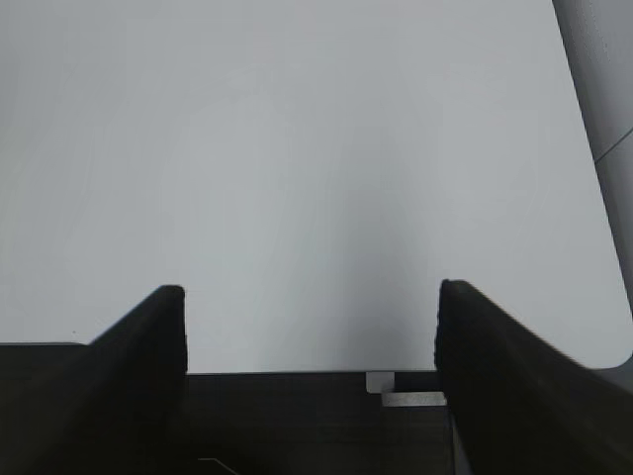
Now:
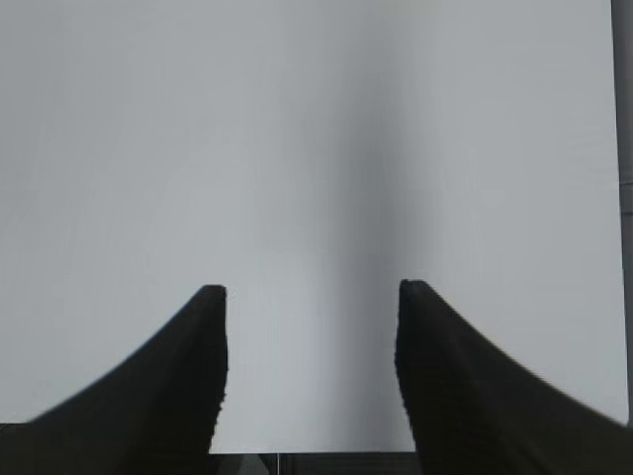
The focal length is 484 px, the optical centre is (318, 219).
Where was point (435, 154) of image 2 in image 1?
[415, 111]
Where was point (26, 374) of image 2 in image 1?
[25, 307]
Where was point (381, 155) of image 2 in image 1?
[368, 113]
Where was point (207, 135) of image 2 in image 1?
[217, 100]
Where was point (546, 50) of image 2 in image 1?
[500, 35]
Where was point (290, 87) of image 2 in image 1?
[288, 64]
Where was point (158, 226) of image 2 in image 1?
[169, 171]
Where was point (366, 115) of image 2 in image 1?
[353, 83]
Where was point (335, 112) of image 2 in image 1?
[327, 81]
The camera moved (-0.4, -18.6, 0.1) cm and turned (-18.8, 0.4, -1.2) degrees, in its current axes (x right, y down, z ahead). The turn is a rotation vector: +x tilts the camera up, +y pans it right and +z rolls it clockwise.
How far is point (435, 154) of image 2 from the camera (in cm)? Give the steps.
Match in image 1: (415, 111)
Lens distortion: small
Corrected for the turn = (415, 111) rotated by (18.8, -0.4, 1.2) degrees = (429, -73)
Shift in y = -73 - 154 = -227 px
Pixels from centre = -73 - 219 = -292 px
Depth = (focal length * move down - pixels from centre * move ahead) / shift = (484 * (-18.6) - (-292) * 0.1) / (-227) = (-9002.4 - (-29.2)) / (-227) = -8973.2 / (-227) = 39.5 cm
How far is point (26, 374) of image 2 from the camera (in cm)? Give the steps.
Match in image 1: (25, 307)
Lens distortion: small
Corrected for the turn = (25, 307) rotated by (18.8, -0.4, 1.2) degrees = (21, 141)
Shift in y = 141 - 374 = -233 px
Pixels from centre = 141 - 219 = -78 px
Depth = (focal length * move down - pixels from centre * move ahead) / shift = (484 * (-18.6) - (-78) * 0.1) / (-233) = (-9002.4 - (-7.8)) / (-233) = -8994.6 / (-233) = 38.6 cm
